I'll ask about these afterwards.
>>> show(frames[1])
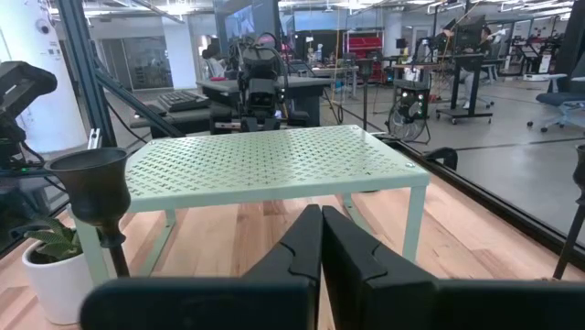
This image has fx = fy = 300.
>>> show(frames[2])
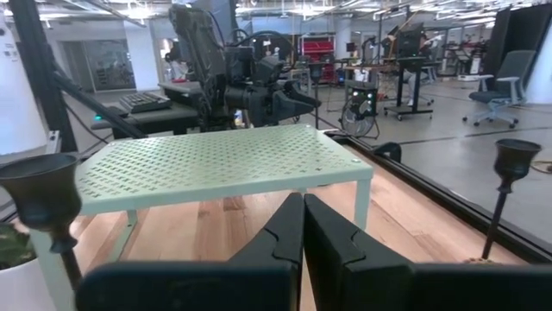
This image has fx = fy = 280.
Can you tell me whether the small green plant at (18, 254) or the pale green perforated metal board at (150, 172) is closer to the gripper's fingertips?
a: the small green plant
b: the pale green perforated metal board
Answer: b
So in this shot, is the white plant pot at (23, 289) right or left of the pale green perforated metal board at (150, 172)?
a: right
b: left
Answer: b
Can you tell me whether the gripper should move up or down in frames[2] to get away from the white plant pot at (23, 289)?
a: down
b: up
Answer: b
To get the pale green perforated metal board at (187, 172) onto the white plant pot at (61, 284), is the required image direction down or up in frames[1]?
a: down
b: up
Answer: a
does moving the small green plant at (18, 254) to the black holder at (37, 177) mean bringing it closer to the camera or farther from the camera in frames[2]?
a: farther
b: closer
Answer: b
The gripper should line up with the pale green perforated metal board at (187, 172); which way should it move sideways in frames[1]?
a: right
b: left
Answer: b
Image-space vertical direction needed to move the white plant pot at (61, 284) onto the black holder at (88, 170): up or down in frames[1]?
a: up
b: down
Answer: a
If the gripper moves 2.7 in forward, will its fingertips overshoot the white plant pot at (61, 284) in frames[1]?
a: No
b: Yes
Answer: a
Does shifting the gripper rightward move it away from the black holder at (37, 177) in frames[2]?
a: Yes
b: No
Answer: a
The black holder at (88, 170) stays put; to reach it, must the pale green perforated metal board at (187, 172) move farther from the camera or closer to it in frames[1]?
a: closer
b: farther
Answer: a
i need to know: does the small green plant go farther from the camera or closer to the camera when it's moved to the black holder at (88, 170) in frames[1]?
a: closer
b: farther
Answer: a
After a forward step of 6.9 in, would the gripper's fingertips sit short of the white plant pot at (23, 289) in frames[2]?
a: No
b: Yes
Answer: a
